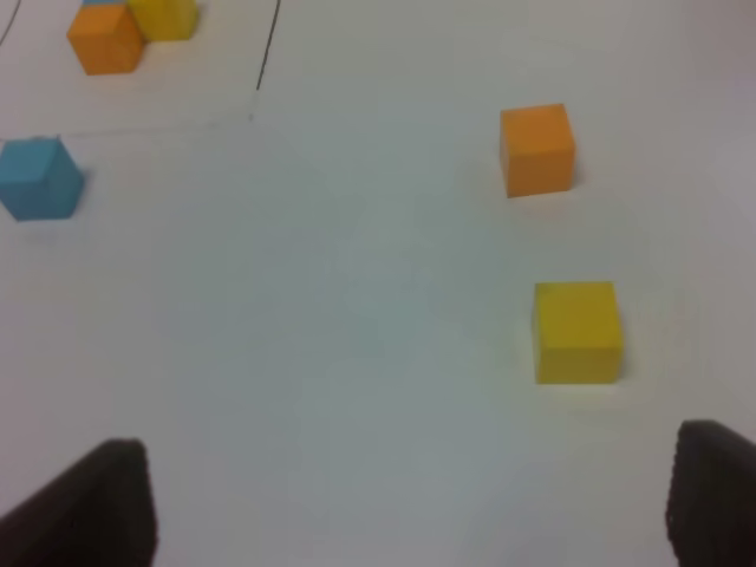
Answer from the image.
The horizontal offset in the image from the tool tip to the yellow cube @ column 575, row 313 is 9.8 cm right.
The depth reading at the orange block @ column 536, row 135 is 42.6 cm.
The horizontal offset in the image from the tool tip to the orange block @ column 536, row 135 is 10.0 cm right.
